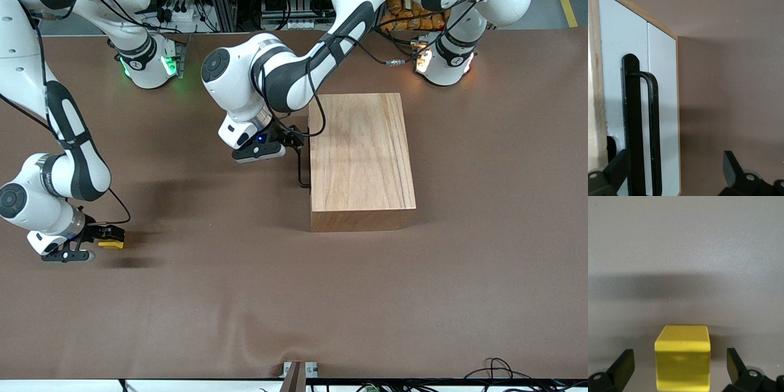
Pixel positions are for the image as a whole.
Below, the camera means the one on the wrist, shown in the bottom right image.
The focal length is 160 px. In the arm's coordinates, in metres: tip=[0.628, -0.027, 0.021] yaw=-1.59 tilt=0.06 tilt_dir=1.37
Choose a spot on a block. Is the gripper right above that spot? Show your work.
Block: at (682, 359)
Where the gripper would land: (680, 352)
Error right in the picture: about 0.005 m
Error up in the picture: about 0.006 m (as if seen from straight overhead; perspective puts the point's pixel below the landing spot)
Picture right, in the arm's axes = (cos(yaw), sin(yaw)) = (cos(-1.59), sin(-1.59)) = (-0.019, -1.000)
Picture up, in the arm's axes = (-sin(yaw), cos(yaw)) = (1.000, -0.019)
Move = error right * picture right + error up * picture up = 0.005 * (-0.019, -1.000) + 0.006 * (1.000, -0.019) = (0.006, -0.005) m
New position = tip + move = (0.628, -0.027) + (0.006, -0.005) = (0.634, -0.032) m
Distance to move = sqrt(0.006^2 + (-0.005)^2) = 0.008 m
Lined up (within 0.02 m)? 0.008 < 0.02, so yes
